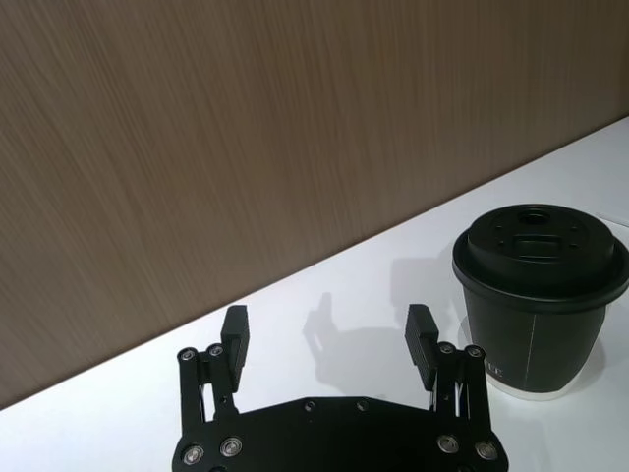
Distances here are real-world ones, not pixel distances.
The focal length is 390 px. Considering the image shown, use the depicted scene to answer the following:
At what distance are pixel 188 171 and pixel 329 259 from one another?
173 mm

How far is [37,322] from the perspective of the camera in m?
0.32

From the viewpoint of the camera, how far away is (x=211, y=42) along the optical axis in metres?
0.30

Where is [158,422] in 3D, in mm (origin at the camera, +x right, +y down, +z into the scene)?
(-116, 142, 283)

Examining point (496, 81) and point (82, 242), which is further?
point (496, 81)

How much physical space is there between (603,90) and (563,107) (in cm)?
9.0

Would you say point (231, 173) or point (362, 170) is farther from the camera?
point (362, 170)

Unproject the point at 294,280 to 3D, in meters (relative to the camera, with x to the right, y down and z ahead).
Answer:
(-0.022, 0.052, 0.397)

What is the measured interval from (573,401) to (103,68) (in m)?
0.38

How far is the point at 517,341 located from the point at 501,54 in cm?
35.9

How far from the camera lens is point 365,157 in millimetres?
405

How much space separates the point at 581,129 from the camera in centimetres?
56.8

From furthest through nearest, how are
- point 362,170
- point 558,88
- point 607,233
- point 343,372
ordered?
1. point 558,88
2. point 362,170
3. point 343,372
4. point 607,233

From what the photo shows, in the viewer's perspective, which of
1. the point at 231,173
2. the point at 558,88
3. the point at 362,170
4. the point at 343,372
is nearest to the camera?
the point at 343,372

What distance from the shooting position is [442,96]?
0.42 m

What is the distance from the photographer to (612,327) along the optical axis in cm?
27.4

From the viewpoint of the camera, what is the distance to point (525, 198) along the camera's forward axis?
17.69 inches

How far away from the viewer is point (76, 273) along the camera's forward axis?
1.037 ft

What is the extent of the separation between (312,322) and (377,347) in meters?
0.07

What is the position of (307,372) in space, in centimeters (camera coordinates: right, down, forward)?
(-0.7, 10.9, 29.6)

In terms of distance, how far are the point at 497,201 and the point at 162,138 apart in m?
0.37

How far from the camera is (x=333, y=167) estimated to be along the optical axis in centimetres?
39.2

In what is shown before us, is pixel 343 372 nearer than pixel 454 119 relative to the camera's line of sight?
Yes
